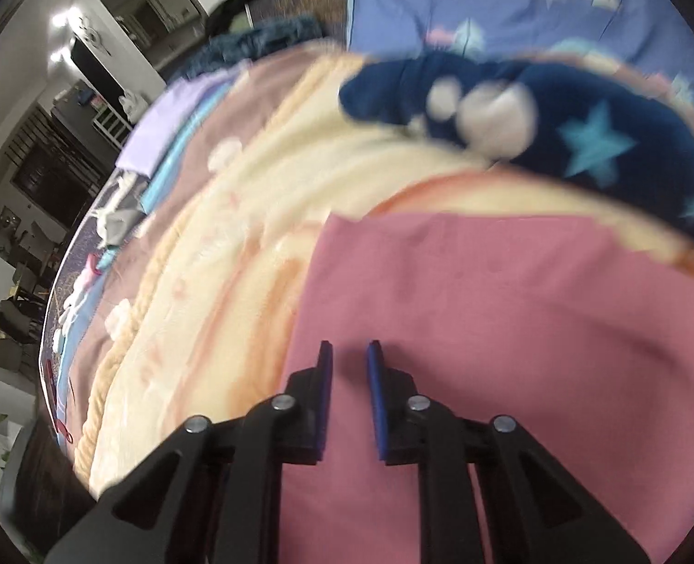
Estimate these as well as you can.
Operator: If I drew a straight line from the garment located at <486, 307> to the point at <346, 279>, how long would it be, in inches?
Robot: 2.9in
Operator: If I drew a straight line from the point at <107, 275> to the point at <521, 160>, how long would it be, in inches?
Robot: 23.4in
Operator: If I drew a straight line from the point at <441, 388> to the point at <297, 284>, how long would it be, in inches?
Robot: 4.1in
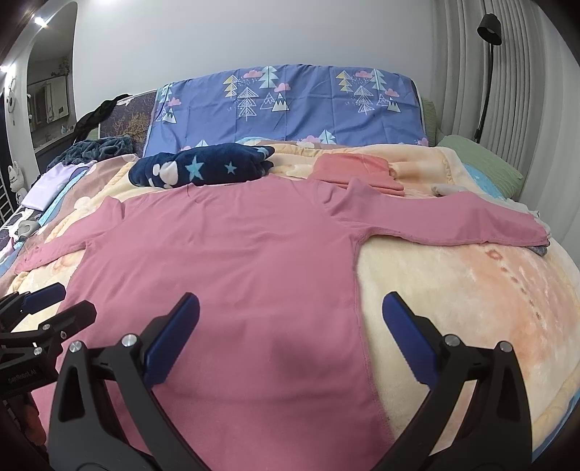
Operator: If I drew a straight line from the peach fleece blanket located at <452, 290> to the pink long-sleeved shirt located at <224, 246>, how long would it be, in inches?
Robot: 11.1in
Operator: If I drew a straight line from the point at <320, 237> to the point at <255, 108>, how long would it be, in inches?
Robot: 37.3in
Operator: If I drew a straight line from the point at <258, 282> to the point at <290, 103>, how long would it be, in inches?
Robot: 39.7in
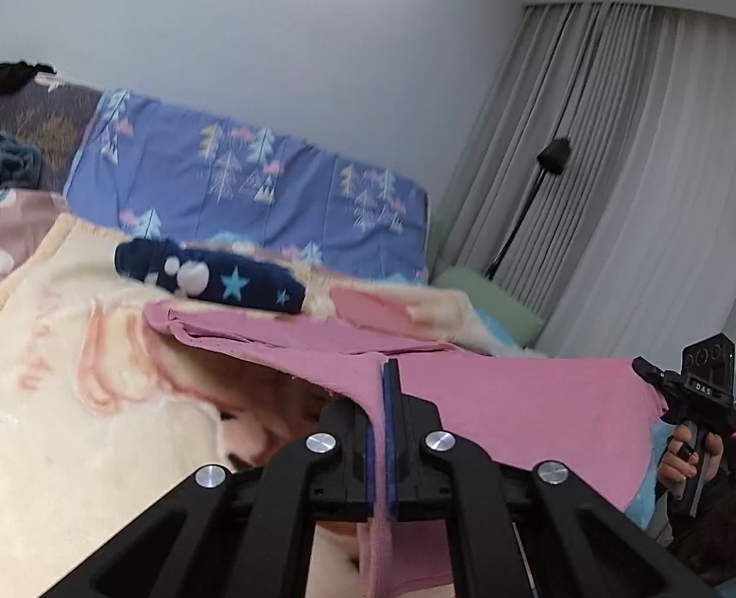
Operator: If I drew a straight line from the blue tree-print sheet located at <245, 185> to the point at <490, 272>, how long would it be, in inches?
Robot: 46.3in
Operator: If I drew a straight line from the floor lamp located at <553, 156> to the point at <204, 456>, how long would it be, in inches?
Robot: 58.6in
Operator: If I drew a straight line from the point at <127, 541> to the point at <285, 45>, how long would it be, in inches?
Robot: 62.5in
